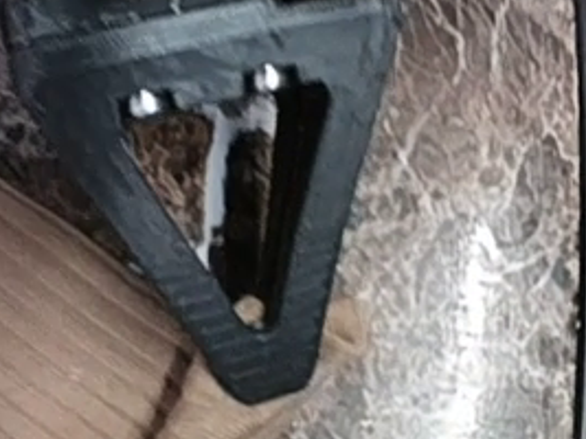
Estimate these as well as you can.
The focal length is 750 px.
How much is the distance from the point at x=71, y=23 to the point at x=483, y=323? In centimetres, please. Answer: 12.2 centimetres.
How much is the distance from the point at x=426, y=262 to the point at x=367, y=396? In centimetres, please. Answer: 3.8 centimetres.
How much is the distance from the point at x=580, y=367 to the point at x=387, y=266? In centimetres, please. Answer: 5.7 centimetres.
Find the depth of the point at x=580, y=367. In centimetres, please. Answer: 18.2 centimetres.
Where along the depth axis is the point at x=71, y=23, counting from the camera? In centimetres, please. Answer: 11.1 centimetres.
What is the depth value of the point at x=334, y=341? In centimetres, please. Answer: 17.6 centimetres.
